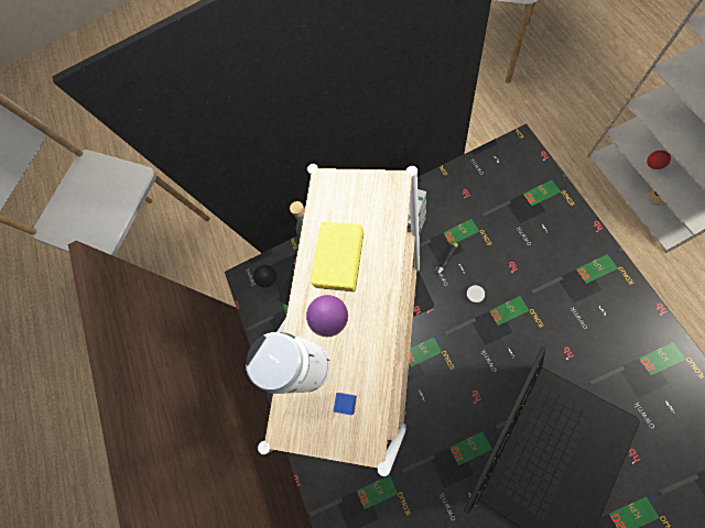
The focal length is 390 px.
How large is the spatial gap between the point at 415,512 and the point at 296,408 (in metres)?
0.603

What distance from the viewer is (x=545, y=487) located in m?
0.877

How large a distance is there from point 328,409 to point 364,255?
0.217 meters

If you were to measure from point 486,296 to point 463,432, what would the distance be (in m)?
0.350

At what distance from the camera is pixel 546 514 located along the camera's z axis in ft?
2.831

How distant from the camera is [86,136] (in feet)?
7.699

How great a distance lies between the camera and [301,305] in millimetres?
561

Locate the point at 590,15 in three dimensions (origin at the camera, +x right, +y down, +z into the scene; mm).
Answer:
(1224, -1275, 1990)

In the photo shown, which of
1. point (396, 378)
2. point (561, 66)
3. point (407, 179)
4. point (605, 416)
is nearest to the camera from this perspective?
point (407, 179)

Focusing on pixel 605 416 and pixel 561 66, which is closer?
pixel 605 416

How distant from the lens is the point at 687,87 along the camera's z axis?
1233 mm

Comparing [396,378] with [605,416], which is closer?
[396,378]

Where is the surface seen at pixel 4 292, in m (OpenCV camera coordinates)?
(-1.888, 0.153, 2.107)

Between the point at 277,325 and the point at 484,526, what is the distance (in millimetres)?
707

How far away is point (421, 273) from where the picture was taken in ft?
3.564

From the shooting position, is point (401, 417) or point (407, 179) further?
point (401, 417)

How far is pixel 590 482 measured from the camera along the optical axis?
86.6cm

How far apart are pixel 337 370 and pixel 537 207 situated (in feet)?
2.732

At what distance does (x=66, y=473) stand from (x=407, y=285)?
1.915 meters

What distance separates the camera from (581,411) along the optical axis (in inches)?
35.82

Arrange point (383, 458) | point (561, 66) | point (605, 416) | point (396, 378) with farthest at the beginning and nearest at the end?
point (561, 66)
point (605, 416)
point (396, 378)
point (383, 458)

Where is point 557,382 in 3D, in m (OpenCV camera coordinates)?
(0.496, 0.286, 0.937)

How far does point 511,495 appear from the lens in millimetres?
884
